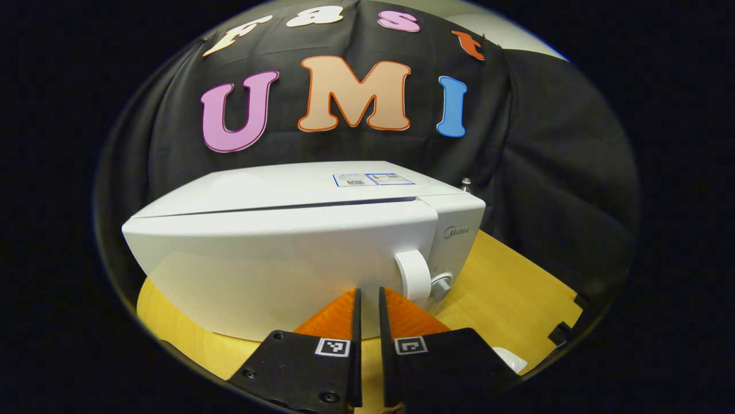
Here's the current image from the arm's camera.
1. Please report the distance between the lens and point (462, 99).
506 millimeters.
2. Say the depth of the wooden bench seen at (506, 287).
294 millimeters.
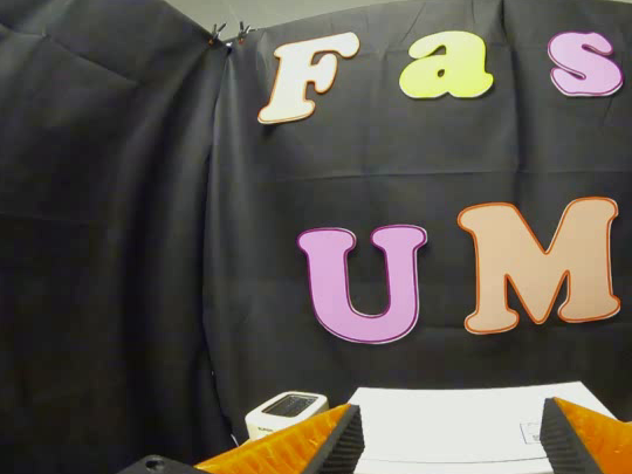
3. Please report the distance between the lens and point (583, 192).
614 millimeters.
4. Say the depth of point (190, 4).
1869 millimeters.
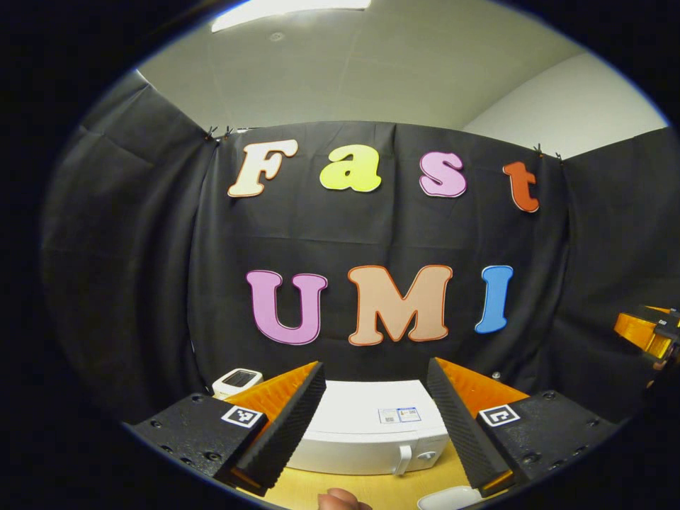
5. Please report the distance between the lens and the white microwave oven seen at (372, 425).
314 millimeters.
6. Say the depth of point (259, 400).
79 millimeters.
